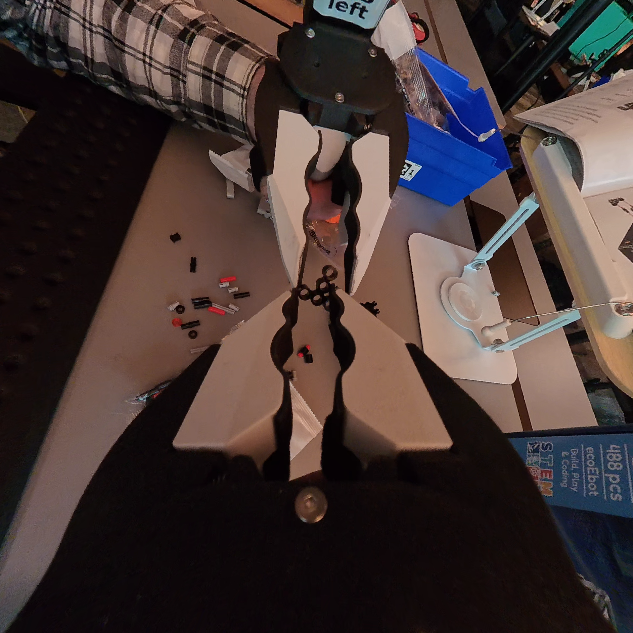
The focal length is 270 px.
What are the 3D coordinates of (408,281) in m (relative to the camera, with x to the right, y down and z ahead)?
(0.130, -0.049, 0.385)

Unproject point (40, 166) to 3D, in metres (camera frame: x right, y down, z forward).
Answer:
(-0.240, -0.130, 0.232)

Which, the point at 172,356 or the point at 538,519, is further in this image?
the point at 172,356

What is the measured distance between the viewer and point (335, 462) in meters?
0.245

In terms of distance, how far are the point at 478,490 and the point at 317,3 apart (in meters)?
0.235

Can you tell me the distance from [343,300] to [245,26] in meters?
0.615

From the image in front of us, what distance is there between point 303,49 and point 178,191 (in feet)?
0.664

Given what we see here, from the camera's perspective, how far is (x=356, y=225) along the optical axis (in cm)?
16.0

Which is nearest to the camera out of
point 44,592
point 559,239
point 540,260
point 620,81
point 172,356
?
point 44,592

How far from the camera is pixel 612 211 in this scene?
23.6 cm

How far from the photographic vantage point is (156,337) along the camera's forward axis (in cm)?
23.7

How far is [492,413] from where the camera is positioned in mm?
353

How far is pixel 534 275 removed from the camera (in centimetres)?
52.4

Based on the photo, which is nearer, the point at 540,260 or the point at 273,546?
the point at 273,546

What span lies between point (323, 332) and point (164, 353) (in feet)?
0.512

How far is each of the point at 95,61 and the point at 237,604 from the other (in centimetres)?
41.1

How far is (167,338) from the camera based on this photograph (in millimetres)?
240

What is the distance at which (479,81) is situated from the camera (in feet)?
2.414

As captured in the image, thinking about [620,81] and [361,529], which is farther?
[620,81]

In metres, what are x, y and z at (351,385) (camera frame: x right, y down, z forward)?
(0.010, 0.020, 0.079)

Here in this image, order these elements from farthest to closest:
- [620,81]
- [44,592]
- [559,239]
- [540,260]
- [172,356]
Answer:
[540,260], [620,81], [559,239], [172,356], [44,592]

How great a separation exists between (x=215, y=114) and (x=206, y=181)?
7.0 centimetres

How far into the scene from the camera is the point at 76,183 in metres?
0.239
